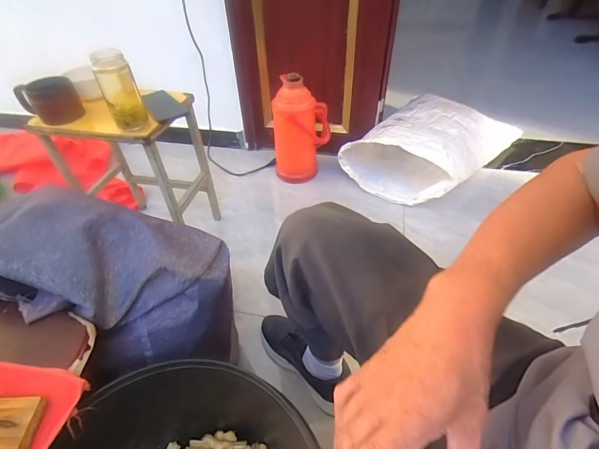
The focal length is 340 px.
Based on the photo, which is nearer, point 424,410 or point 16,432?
point 424,410

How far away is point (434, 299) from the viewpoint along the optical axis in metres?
0.269

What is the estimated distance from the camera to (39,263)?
1.357 feet

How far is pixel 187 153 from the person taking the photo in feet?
4.827

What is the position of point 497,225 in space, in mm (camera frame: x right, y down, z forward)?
(177, 1, 308)

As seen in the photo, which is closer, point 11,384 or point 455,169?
point 11,384

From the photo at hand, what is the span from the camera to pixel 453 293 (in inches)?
10.43

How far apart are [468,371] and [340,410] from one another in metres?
0.100

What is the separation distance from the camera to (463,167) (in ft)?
3.647

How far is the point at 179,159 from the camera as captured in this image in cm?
145.5

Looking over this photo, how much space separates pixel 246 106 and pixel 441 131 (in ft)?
2.330

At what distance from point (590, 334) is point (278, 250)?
30.0 cm

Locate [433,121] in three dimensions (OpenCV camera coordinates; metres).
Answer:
(0.500, -0.383, 1.283)

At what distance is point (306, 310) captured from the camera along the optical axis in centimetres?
44.8

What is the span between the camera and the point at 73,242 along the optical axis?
442 millimetres

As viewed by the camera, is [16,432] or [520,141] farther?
[520,141]

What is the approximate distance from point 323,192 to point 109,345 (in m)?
0.914

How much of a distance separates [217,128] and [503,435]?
53.06 inches

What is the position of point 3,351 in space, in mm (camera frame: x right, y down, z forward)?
(-383, 165, 447)

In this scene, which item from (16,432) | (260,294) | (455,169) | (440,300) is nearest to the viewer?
(440,300)

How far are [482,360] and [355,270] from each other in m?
0.169

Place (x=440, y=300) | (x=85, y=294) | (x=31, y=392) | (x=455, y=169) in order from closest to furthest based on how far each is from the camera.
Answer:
(x=440, y=300) → (x=31, y=392) → (x=85, y=294) → (x=455, y=169)

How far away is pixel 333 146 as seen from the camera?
4.773 ft
